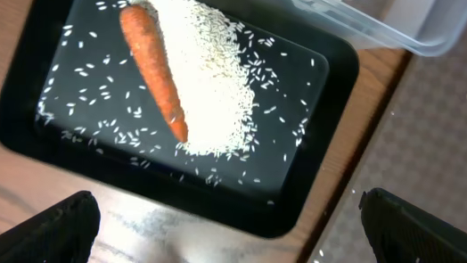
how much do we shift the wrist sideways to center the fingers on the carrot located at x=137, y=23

left by 0.075 m

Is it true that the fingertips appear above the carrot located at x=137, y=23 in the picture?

no

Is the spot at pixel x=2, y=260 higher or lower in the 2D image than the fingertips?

lower

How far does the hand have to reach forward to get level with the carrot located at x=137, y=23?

~0.178 m

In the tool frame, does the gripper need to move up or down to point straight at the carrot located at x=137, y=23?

up

